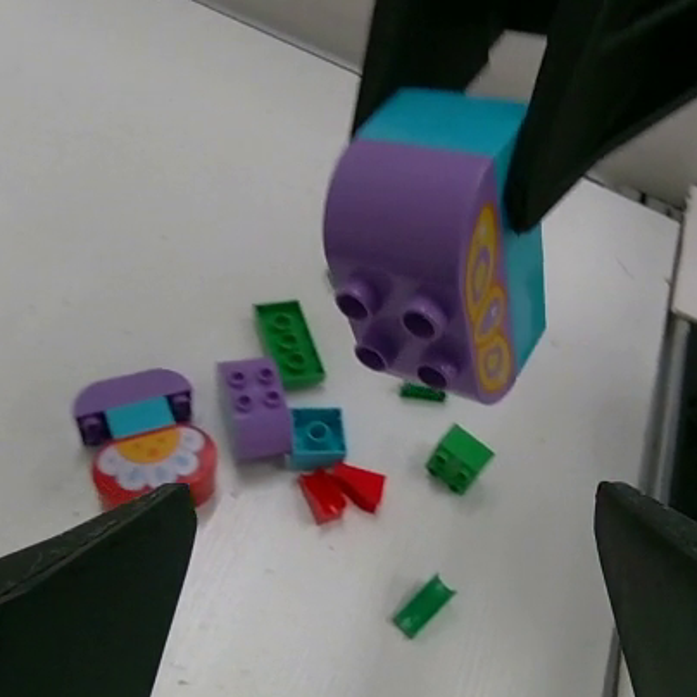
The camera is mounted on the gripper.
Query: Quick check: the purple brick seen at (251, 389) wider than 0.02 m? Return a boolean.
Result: true
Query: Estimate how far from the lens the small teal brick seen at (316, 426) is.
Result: ~0.402 m
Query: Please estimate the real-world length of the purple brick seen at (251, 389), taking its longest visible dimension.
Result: ~0.058 m
